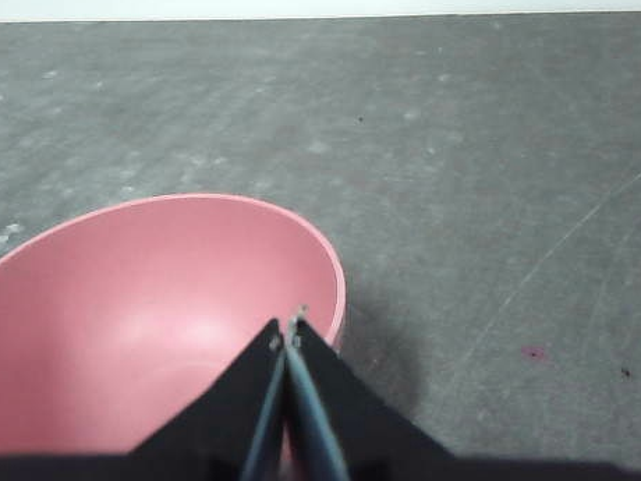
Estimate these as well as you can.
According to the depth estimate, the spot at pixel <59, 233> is 27 cm from the camera.
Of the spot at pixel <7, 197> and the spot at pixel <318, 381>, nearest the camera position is the spot at pixel <318, 381>.
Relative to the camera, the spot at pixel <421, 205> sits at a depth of 40 cm.
